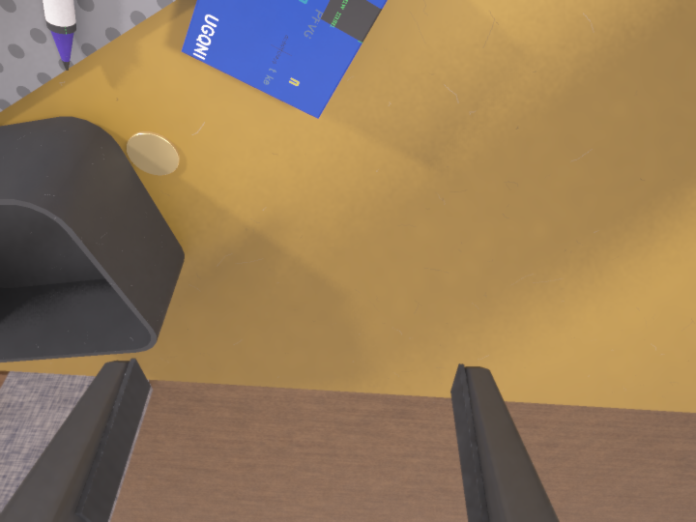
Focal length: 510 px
> Depth reading at the bin near [105, 226], in mm? A rough figure will do. Write numbers in words.
two hundred thirty-six millimetres
> How do the spot at [159, 160] and the spot at [3, 378] compare, which is closer to the camera?
the spot at [159, 160]
> Find which of the spot at [371, 448] and the coin near [153, 153] lies farther from the camera.
the spot at [371, 448]
> How much larger is the depth of the spot at [363, 507] than that of the spot at [681, 239], in mm? A rough figure will do. Write numbers in words.
two thousand two hundred ninety-nine millimetres
> Tell me the distance from the camera to the spot at [141, 330]. Use mm. A rough figure will do. Write numbers in words.
two hundred ninety-one millimetres
> In this picture, how far from the camera is the spot at [455, 217], in mm? A rough figure will do. Write numbers in words.
two hundred eighty-four millimetres
